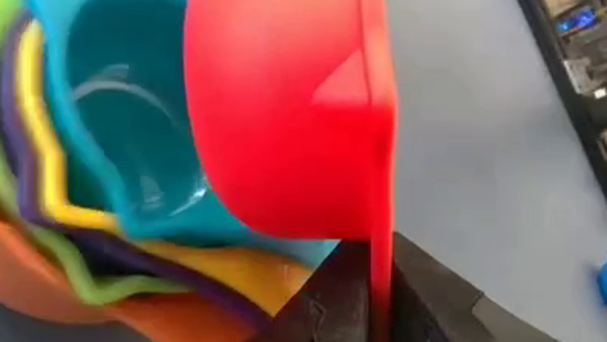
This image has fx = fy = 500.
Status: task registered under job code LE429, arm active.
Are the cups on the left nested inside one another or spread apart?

Nested together

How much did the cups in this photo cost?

The photo can't show what they cost, so I can't tell.

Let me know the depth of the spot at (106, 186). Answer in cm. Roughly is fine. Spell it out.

Nine centimetres.

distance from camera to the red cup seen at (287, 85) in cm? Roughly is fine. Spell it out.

Eight centimetres.

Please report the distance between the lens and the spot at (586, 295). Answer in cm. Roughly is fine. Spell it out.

Forty-six centimetres.

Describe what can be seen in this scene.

A bright red cup is held up close to the camera near dark gripper fingers. To its left is a nested set of colourful cups in teal, yellow, purple, green and orange. They are over a plain grey surface, with a dark edge and some clutter at the upper right.

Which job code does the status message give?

LE429

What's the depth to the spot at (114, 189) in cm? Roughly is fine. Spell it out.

Nine centimetres.

